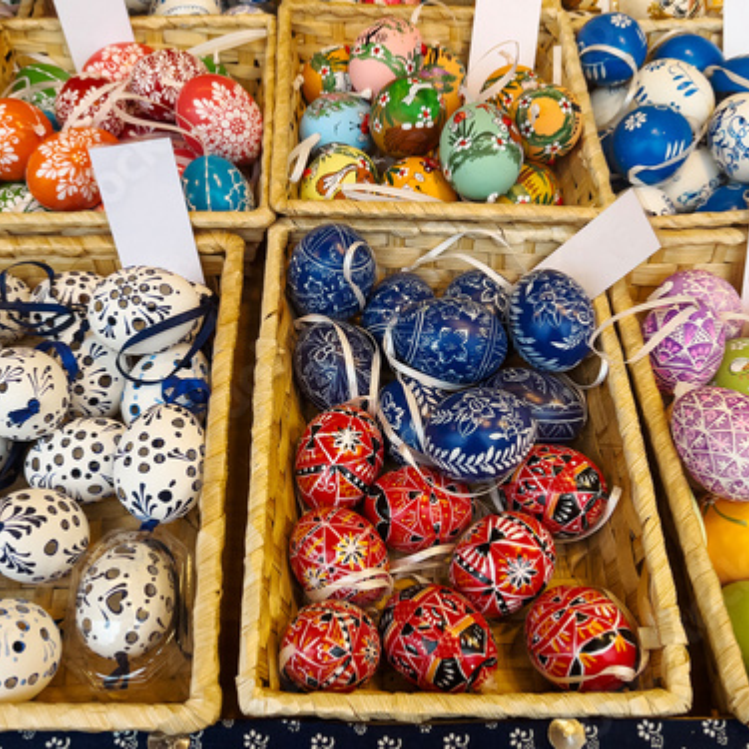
- What's the camera depth reading for the blue and white egg located at 0,652 in mm?
- Maybe 440 millimeters.
- Tell me how far into the scene the paper label card located at 146,206 sits, measured from the camera. Answer in mm.
- Close to 559 millimeters.
- What's the spatial distance between the dark blue egg with white swirls located at 480,434 and the paper label card located at 146,206 in mm?
- Roughly 217 millimeters in a straight line.
- Please tell me the depth of the orange egg located at 66,168 as seen from the camera. Answer in mm.
- That's 590 millimeters.
- How far back from the lens is pixel 390,56 in mm?
- I'd say 650 millimeters.
- Let me know the depth of the dark blue egg with white swirls located at 480,434. Answer in mm.
- The camera is 489 millimeters from the dark blue egg with white swirls located at 480,434.
- need distance the orange egg located at 66,168 to the blue and white egg located at 0,652
Answer in mm.
- Roughly 277 millimeters in a straight line.
- distance from pixel 324,642 to the floral painted egg located at 732,444 in mm?
- Approximately 210 millimeters.
